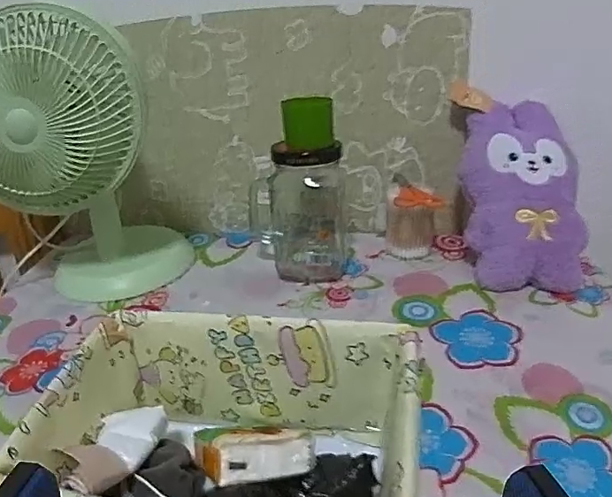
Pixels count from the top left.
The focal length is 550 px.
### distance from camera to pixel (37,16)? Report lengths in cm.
Somewhere near 40.0 cm.

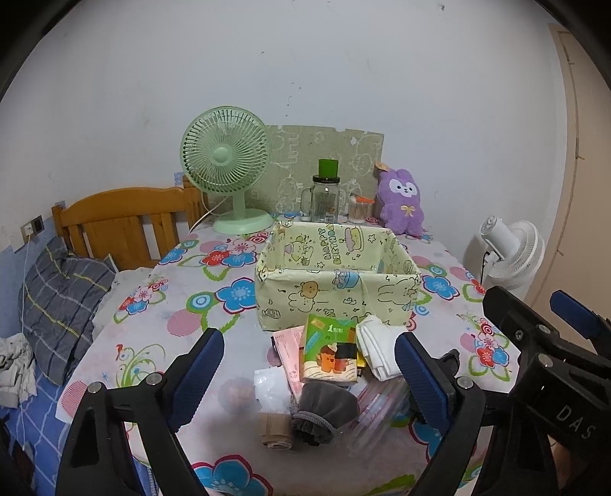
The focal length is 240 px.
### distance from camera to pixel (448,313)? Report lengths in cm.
Somewhere near 33.4 cm.

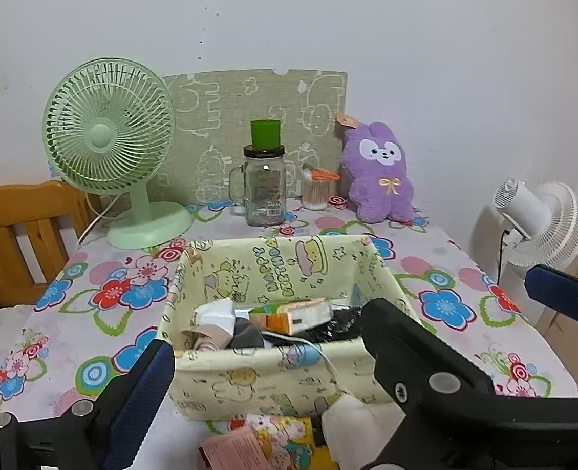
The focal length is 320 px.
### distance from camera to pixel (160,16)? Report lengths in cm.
Somewhere near 47.4 cm.

